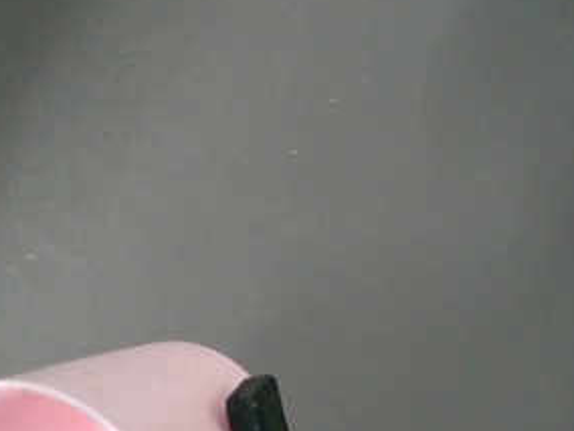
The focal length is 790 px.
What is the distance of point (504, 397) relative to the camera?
571 millimetres

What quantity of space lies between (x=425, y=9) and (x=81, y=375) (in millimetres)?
390

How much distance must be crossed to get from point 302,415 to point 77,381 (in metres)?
0.44

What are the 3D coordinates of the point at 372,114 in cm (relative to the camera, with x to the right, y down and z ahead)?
(5.5, -6.5, 51.7)

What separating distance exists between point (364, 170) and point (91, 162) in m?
0.19

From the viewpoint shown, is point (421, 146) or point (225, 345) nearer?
point (421, 146)

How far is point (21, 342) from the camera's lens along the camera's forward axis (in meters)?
0.58

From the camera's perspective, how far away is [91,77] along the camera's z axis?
0.52 metres

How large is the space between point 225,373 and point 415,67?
1.155ft

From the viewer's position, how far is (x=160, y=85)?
519 mm

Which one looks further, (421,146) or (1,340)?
(1,340)

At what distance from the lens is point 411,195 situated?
53.1 cm

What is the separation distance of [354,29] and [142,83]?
143 millimetres

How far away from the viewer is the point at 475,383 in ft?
1.87

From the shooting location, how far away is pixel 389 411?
0.58 metres

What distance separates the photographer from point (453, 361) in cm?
56.5

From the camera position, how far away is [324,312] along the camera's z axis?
1.835ft

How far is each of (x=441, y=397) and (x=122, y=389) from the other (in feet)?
1.47

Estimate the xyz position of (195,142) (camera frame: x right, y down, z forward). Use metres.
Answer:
(-0.063, -0.049, 0.529)

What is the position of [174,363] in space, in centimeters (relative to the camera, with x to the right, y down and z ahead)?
(-2.8, 3.6, 19.0)
